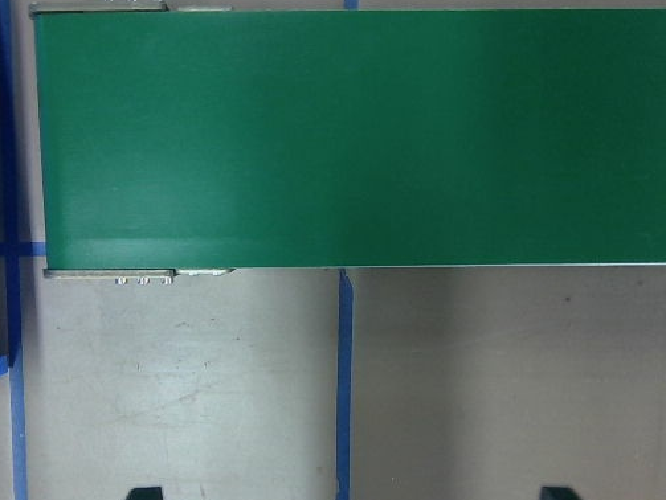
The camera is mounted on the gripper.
[INFO] the spot at pixel [37, 335] depth estimate: 437 mm
[INFO] the spot at pixel [323, 125] depth value: 370 mm
[INFO] depth at the spot at pixel [620, 369]: 457 mm
